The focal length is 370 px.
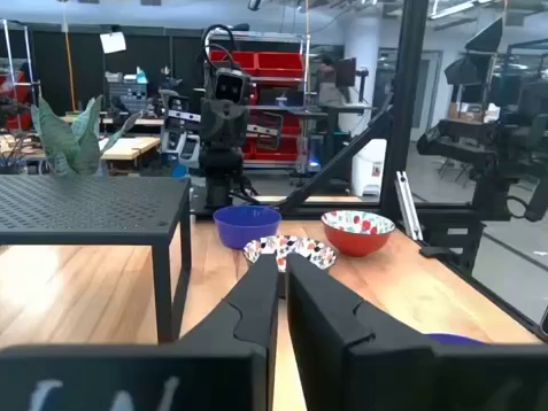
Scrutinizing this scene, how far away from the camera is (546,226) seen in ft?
11.87

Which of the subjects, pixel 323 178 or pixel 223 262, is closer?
pixel 223 262

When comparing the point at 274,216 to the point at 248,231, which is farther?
the point at 274,216

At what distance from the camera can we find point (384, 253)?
2.129ft

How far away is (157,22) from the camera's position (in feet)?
10.34

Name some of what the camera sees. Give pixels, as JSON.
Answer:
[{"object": "patterned bowl", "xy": [290, 250]}]

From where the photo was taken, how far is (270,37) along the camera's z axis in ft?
10.92

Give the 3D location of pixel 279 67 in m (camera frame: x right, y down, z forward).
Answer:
(0.042, -1.133, 3.068)

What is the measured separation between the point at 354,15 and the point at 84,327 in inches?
151.86

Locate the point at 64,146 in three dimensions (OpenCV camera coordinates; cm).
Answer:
(-33.4, -9.4, 57.1)

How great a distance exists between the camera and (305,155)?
4.16 metres

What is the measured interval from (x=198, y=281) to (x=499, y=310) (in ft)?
1.30

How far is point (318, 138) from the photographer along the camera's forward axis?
4177 mm

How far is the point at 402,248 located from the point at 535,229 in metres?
3.59

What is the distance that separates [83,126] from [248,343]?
639 millimetres

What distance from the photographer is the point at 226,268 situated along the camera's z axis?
1.838 ft

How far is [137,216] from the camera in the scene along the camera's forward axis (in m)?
0.35

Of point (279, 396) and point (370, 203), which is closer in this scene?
point (279, 396)
